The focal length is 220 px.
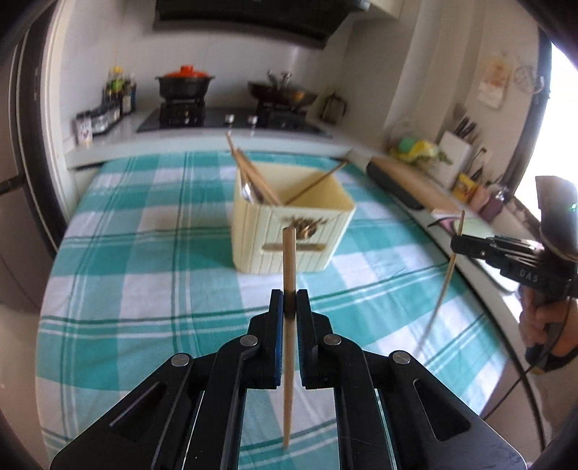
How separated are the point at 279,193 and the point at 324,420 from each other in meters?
0.344

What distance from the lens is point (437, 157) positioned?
31.48 inches

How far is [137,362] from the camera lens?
19.0cm

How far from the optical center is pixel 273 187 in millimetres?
368

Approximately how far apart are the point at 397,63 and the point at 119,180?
3.840 ft

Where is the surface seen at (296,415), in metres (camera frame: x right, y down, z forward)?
(0.010, 0.198, 0.193)

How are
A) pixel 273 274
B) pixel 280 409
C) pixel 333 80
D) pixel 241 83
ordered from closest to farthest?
pixel 280 409 → pixel 273 274 → pixel 241 83 → pixel 333 80

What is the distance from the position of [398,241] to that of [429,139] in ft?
2.348

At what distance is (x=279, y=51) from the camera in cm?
87.5

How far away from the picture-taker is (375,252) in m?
0.442

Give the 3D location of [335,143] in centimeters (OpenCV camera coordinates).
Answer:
(18.5, -37.0, 79.4)

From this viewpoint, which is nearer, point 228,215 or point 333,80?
point 228,215

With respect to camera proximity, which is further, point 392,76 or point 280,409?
point 392,76

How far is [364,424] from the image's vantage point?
0.040m

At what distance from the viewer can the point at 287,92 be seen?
2.381 feet

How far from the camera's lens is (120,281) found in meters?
0.259

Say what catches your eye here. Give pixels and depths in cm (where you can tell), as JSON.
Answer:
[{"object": "cream ribbed utensil holder", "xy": [260, 235], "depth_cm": 28.3}, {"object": "red lid", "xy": [186, 72], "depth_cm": 60.6}, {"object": "wooden chopstick", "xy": [289, 260]}, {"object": "teal plaid tablecloth", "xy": [145, 275], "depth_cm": 28.1}]

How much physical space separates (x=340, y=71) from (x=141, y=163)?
1203 millimetres
